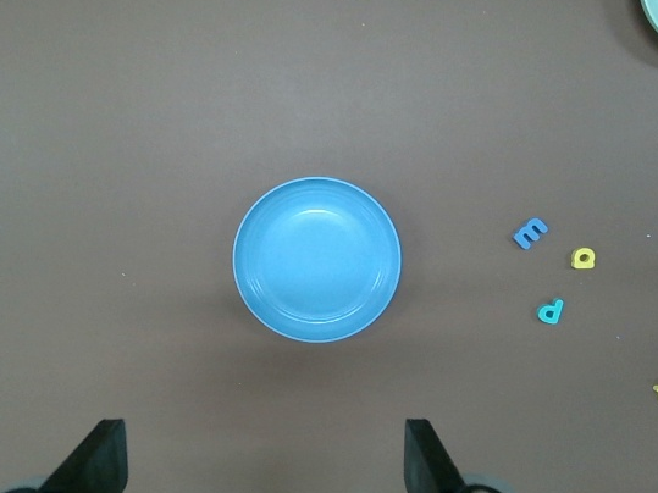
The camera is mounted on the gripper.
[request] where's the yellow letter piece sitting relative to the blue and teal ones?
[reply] It's between them, with the blue one above and the teal one below in the image.
[request] Is the gripper going to be short of the blue plate at (318, 260) even after moving 38 inches in the direction it points? Write 1 for yes and 0 for no.
[reply] 0
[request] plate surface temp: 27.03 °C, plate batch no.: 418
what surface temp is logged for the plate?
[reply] 27.03 °C
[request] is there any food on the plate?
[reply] No, it's empty.
[request] In the picture from the camera on the wrist, what's the up/down difference between the blue plate at (318, 260) and the gripper's direction line?
[reply] Up 0.6 inches
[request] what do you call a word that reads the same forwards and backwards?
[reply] It's called a palindrome.
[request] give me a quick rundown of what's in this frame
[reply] A top-down view of a gray-brown surface with a round blue plate in the middle, a few small colorful letter-shaped pieces to its right, and two dark gripper fingers at the bottom edge.
[request] Is the blue plate at (318, 260) located on the left relative to the gripper in this image? Write 1 for yes and 0 for no.
[reply] 0
